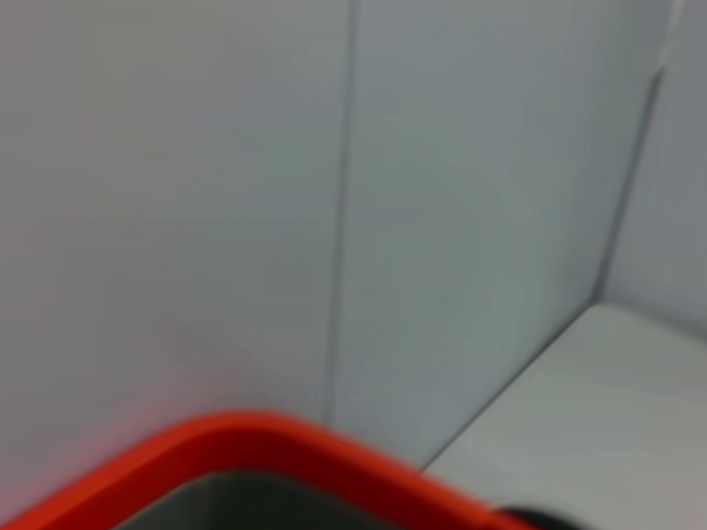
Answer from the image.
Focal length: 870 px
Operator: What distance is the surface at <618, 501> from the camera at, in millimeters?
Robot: 547
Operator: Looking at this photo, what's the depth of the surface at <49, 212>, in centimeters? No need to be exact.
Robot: 25
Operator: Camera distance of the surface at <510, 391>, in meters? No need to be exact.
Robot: 0.62
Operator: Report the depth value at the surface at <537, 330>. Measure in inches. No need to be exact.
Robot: 26
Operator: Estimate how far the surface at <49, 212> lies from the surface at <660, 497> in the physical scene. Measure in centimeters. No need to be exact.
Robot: 44
